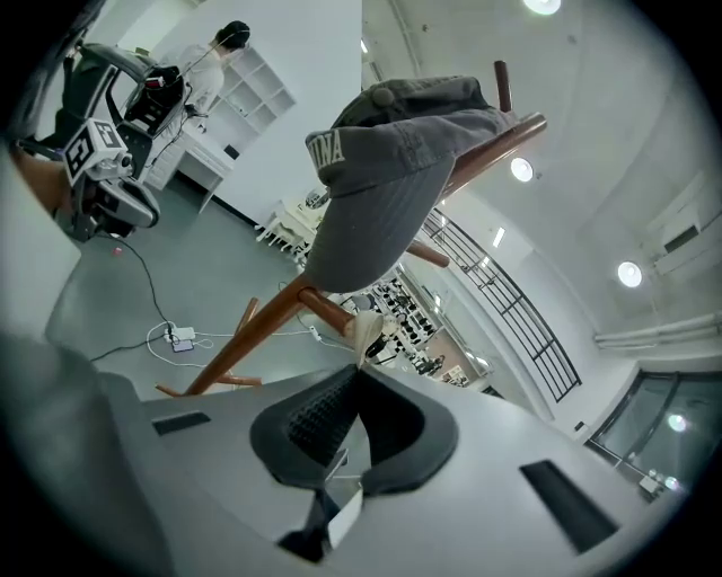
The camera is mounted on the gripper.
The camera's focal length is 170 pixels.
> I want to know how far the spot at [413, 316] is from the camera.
about 4126 mm
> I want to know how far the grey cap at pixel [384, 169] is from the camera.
about 96 mm
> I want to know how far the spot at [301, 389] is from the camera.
about 73 mm
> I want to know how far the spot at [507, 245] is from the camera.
about 3614 mm
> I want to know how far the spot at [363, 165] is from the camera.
about 98 mm
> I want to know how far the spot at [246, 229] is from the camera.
about 2436 mm
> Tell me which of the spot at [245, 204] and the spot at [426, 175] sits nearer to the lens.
the spot at [426, 175]
